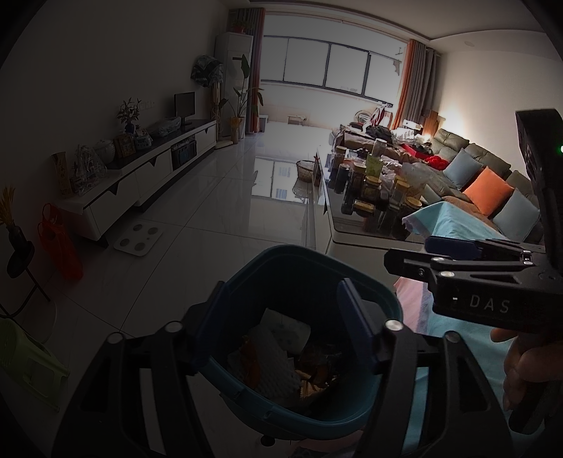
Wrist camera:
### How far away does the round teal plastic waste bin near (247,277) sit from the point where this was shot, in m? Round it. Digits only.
0.23

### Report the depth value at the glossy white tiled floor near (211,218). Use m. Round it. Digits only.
1.44

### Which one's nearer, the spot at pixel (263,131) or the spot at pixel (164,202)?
spot at pixel (164,202)

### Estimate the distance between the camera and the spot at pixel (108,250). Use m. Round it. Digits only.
1.02

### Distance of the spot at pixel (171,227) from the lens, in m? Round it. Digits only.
1.29

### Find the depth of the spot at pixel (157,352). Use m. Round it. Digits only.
0.05

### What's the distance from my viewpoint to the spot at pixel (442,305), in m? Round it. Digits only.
0.07

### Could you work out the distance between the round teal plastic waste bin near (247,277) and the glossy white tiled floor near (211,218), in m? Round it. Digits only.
1.29

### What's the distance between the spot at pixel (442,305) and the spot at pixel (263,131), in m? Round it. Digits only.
4.04

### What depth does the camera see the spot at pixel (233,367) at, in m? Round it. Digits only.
0.22

